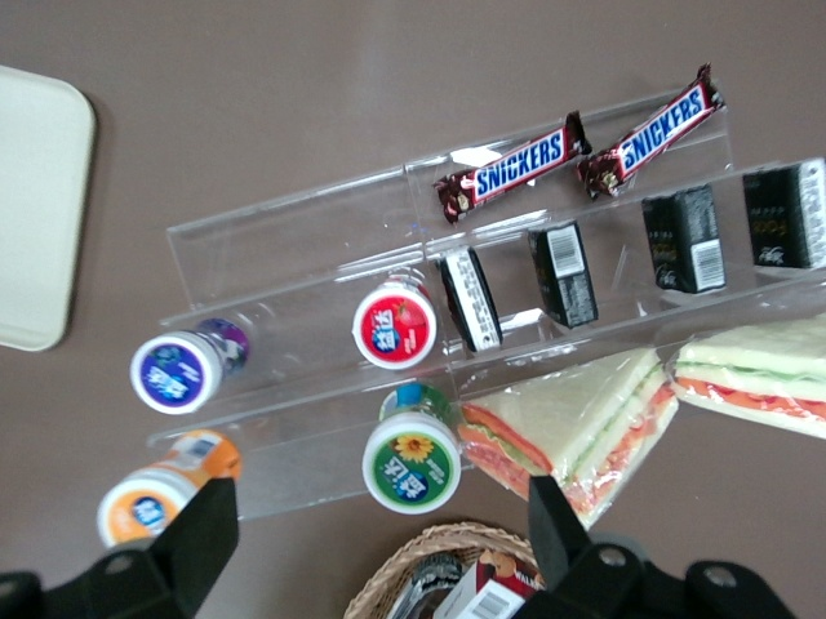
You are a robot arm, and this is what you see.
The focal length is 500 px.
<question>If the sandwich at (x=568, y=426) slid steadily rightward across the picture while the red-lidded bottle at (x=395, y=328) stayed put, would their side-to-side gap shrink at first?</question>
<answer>no</answer>
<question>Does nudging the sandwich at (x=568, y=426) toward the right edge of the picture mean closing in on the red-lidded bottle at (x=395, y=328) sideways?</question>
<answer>no</answer>
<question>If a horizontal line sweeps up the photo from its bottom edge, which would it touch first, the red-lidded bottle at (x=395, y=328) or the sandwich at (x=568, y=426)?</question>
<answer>the sandwich</answer>
